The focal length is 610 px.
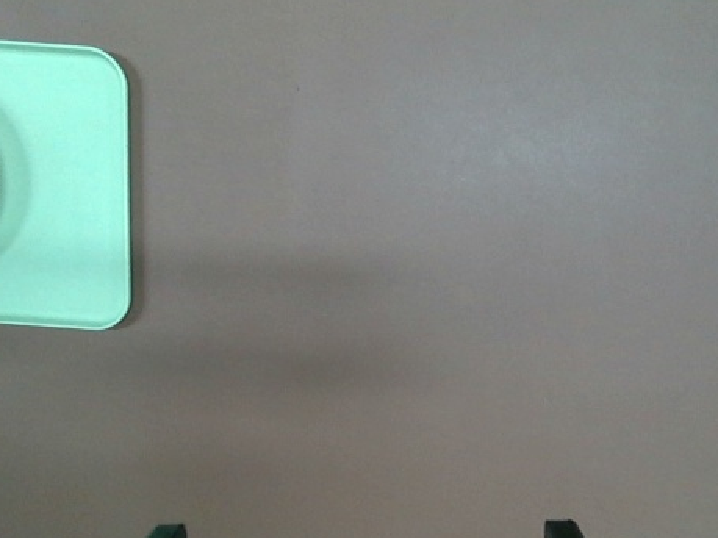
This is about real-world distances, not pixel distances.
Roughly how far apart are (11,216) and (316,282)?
302 millimetres

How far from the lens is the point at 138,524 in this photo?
2.146ft

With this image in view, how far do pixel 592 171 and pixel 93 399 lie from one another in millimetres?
550

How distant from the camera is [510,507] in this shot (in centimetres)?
61.4

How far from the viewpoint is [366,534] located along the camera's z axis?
632mm

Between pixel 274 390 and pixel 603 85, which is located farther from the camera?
pixel 274 390

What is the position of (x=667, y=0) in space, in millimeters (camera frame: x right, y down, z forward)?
(277, -241, 537)

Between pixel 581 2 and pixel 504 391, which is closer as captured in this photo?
pixel 581 2

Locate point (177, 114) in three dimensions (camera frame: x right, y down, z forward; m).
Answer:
(-0.169, -0.143, 0.592)

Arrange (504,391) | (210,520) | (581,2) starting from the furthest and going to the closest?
1. (210,520)
2. (504,391)
3. (581,2)

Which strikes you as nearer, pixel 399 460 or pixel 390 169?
pixel 390 169

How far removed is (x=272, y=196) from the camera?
59.4cm

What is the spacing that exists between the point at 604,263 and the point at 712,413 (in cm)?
19.6

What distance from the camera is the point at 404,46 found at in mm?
564

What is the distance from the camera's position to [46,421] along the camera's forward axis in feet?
2.123

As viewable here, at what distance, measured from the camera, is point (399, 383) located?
1.991 ft

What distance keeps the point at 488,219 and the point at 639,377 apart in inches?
8.73

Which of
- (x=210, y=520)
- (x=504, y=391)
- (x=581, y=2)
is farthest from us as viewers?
(x=210, y=520)

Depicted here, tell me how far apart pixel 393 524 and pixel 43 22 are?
596mm

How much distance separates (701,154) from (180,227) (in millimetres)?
501

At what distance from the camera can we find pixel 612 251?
0.570 metres

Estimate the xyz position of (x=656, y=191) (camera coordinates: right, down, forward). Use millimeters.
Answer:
(282, -74, 559)

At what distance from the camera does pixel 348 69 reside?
0.571 m
